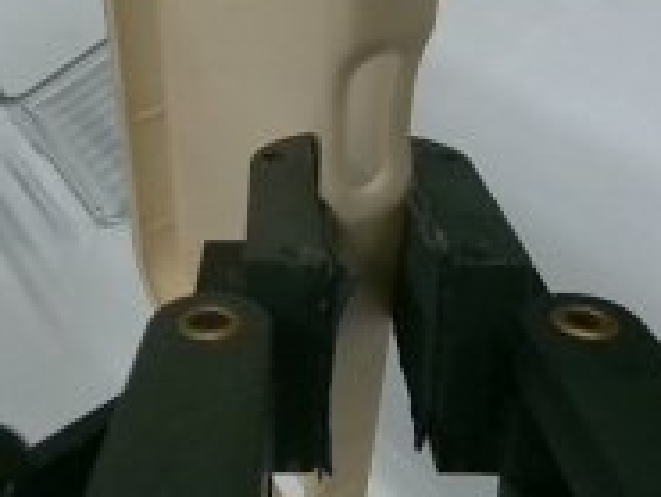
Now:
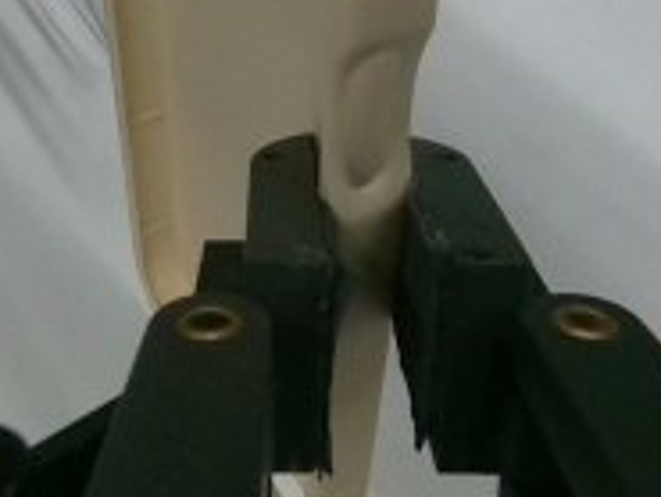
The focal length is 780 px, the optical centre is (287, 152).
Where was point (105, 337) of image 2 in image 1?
hidden
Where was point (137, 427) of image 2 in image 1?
on the gripper
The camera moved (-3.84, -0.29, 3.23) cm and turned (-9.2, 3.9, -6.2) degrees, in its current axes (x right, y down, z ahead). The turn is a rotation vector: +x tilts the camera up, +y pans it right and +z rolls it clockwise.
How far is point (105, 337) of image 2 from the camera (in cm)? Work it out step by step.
Same point in image 1: hidden, so can't triangulate
Depth by eye ≈ 21.5 cm
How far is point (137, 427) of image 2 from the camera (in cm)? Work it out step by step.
Same point in image 1: it moves with the camera, so can't triangulate
Depth by eye ≈ 5.8 cm
